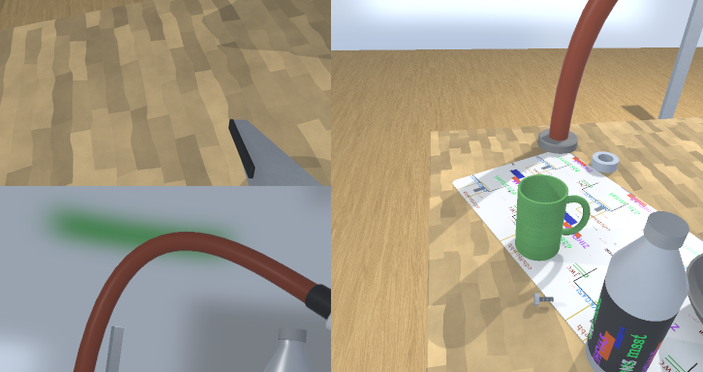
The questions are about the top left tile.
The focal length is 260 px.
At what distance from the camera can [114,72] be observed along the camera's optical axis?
13.32 inches

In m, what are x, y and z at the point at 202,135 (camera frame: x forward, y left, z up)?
(0.280, -0.040, -0.045)

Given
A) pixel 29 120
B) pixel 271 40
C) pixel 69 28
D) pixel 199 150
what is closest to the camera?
pixel 199 150

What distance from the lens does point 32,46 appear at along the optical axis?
377 mm

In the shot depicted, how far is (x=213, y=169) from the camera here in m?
0.259

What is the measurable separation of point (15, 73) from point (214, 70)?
0.864ft

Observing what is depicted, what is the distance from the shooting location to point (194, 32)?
0.368m

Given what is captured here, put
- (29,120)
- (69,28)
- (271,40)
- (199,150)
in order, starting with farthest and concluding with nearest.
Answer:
(69,28) → (271,40) → (29,120) → (199,150)

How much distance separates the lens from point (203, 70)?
0.329 meters

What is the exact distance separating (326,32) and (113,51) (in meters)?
0.287

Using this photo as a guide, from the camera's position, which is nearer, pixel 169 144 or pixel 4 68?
pixel 169 144

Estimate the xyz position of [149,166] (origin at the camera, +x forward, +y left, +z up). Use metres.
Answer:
(0.266, 0.016, -0.075)

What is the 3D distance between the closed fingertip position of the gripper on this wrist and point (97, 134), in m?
0.191

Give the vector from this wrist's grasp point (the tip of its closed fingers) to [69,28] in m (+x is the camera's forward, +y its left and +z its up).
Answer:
(0.283, 0.120, 0.108)

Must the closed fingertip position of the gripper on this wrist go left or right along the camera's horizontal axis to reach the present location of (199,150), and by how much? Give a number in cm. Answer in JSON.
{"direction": "right", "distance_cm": 5.8}

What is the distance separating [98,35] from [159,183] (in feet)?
0.755

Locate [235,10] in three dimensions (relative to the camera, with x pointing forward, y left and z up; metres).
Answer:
(0.387, -0.104, 0.122)

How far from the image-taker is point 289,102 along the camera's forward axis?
0.966 ft

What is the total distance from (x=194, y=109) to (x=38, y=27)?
27.5 centimetres

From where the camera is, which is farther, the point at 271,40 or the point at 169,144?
the point at 271,40

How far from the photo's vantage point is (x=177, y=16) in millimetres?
389

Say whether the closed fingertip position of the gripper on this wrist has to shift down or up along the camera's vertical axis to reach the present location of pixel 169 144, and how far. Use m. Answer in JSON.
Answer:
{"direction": "down", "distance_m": 0.043}

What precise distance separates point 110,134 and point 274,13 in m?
0.285

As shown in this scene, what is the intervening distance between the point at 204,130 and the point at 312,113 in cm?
11.9

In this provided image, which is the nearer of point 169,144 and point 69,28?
point 169,144

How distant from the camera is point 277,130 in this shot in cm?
27.7

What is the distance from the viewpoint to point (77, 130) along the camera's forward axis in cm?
29.5
